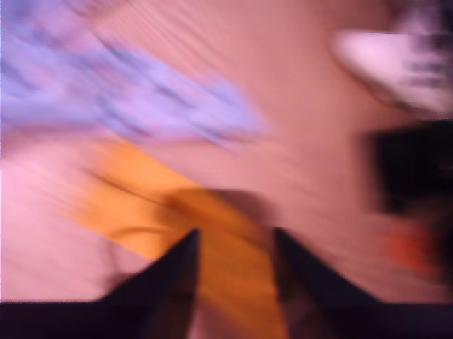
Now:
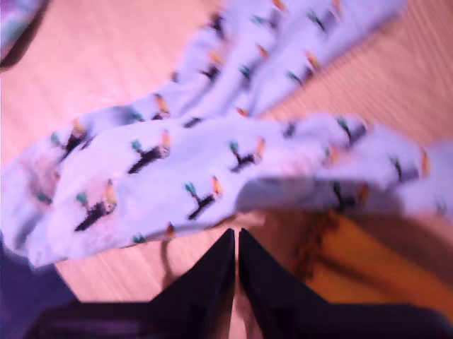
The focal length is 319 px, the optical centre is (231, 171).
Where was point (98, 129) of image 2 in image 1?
out of view
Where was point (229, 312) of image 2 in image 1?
on the gripper
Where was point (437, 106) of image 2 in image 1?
[224, 55]
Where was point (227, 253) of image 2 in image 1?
on the gripper
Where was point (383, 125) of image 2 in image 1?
[178, 67]
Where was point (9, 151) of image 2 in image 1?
out of view
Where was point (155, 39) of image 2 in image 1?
out of view
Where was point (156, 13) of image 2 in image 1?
out of view
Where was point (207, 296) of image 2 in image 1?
on the gripper
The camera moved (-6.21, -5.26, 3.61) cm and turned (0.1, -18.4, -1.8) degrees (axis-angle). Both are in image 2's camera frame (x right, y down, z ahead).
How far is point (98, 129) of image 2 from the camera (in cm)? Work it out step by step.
Match in image 1: out of view, so can't triangulate
Depth by eye ≈ 19.4 cm
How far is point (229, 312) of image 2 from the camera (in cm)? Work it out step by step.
Match in image 1: it moves with the camera, so can't triangulate
Depth by eye ≈ 11.2 cm
